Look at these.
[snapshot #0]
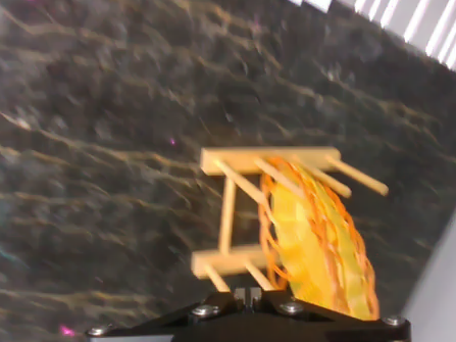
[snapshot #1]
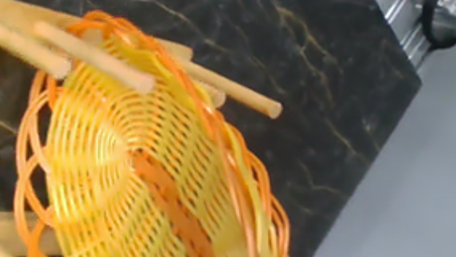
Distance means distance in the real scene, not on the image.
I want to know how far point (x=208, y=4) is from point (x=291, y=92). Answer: 4.6 in
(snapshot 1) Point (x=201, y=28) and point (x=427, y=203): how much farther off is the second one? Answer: 12.9 in
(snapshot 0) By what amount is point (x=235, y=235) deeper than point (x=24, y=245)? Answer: 3.3 in
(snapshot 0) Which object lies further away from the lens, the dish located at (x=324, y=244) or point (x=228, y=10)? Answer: point (x=228, y=10)
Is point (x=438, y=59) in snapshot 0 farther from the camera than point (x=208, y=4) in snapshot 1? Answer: yep
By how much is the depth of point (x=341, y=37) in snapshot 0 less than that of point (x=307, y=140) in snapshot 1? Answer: 4.1 in
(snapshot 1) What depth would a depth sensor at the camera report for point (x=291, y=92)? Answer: 21.5 in
